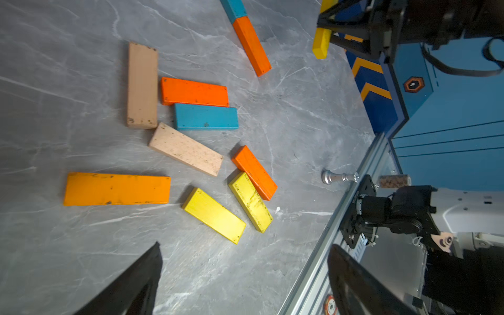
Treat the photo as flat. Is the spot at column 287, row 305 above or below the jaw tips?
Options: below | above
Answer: below
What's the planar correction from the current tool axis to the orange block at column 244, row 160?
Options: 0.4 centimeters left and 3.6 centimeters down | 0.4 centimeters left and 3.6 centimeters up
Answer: 0.4 centimeters left and 3.6 centimeters down
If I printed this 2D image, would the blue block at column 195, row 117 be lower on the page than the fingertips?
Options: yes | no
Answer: no
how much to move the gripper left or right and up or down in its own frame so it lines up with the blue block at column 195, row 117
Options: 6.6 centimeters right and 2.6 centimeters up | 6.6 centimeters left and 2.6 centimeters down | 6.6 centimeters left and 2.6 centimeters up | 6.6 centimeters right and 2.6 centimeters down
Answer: 6.6 centimeters left and 2.6 centimeters up
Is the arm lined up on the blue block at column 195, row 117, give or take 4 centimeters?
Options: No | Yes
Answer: No
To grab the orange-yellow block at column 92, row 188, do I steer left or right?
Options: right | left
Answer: left
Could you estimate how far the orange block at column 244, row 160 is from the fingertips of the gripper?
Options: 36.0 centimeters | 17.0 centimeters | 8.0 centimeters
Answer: 17.0 centimeters
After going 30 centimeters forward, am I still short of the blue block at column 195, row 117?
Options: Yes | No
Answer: No
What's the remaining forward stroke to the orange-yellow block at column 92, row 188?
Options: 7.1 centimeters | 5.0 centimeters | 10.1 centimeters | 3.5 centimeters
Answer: 7.1 centimeters
